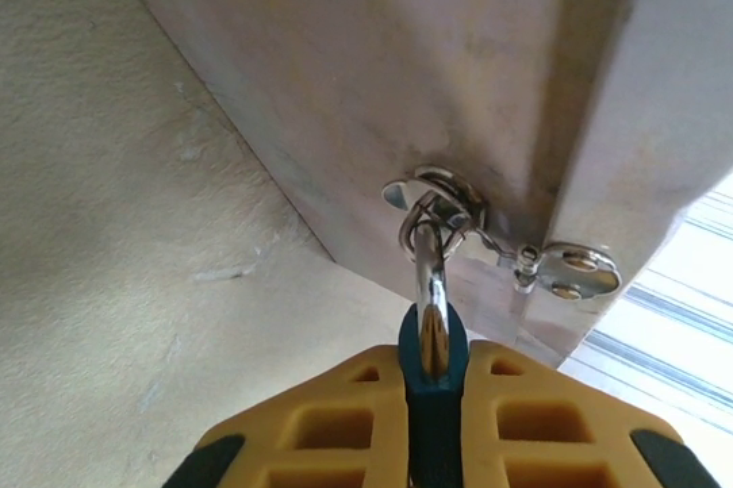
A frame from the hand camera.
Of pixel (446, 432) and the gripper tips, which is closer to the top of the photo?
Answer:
The gripper tips.
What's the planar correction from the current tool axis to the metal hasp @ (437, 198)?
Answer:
Right by 0cm; up by 4cm.
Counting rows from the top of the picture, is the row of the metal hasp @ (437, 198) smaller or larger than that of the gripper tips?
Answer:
Smaller.
